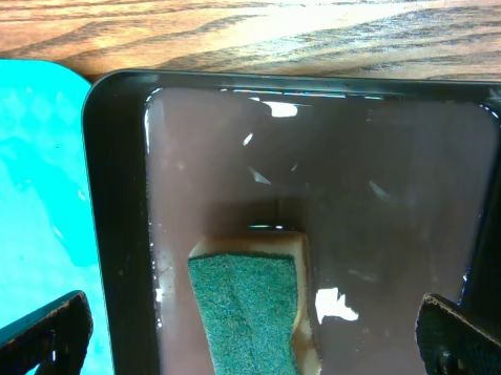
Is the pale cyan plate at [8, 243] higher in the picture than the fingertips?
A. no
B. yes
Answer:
B
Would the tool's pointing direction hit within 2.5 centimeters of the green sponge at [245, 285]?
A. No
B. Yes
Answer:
A
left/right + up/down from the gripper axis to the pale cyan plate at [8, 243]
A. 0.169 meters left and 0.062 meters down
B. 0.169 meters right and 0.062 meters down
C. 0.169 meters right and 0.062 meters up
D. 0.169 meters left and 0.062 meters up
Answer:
A
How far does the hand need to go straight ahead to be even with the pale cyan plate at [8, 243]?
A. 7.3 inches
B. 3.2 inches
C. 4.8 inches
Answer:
C
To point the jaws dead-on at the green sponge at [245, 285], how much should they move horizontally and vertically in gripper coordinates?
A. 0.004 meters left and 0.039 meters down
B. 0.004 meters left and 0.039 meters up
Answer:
A
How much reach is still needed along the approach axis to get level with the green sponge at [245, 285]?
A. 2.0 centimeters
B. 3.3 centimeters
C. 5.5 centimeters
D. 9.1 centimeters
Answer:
C
